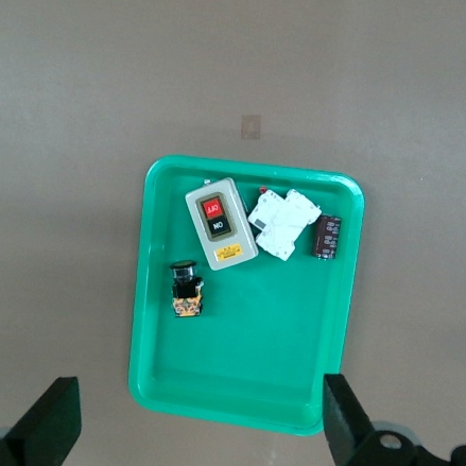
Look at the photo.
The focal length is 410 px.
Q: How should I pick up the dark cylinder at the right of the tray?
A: Gently, around its sides
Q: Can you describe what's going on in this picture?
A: A green tray sits on a plain greyish-brown surface, holding a handful of electrical-looking parts mostly towards its top end. Two dark gripper fingers reach in from the bottom corners, and most of the tray is empty.
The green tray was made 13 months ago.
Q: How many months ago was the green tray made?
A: 13 months ago
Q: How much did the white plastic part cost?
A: I can't tell its price from a photo.
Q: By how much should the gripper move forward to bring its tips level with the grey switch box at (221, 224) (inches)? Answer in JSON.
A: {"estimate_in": 12.3}
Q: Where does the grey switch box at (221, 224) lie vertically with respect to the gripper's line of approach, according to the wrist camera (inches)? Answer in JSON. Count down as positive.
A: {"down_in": -1.5}
